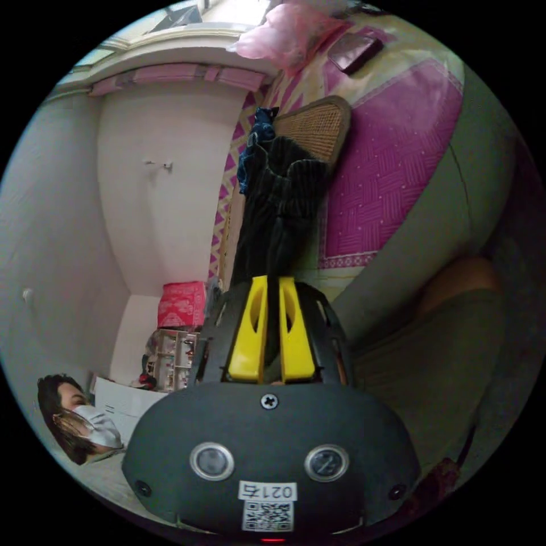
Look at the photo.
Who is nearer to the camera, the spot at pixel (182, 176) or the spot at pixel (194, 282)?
the spot at pixel (182, 176)
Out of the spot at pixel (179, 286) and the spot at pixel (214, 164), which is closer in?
the spot at pixel (214, 164)
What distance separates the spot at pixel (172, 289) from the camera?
11.7 ft
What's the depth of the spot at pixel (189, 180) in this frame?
6.7 ft
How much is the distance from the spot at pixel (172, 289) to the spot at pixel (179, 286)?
0.6 ft
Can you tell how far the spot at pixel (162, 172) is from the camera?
5.9 ft
